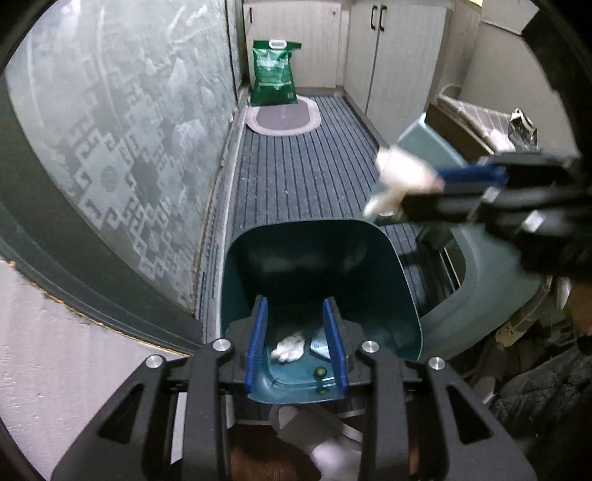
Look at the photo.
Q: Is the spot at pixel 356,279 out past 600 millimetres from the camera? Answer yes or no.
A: No.
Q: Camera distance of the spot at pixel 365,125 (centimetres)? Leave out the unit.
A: 100.5
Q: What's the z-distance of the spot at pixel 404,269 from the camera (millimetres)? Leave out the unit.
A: 580
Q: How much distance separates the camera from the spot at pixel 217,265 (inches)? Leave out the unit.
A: 19.9
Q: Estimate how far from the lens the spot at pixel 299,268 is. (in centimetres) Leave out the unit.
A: 39.7
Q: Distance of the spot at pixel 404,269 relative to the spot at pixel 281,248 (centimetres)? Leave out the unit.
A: 41.4
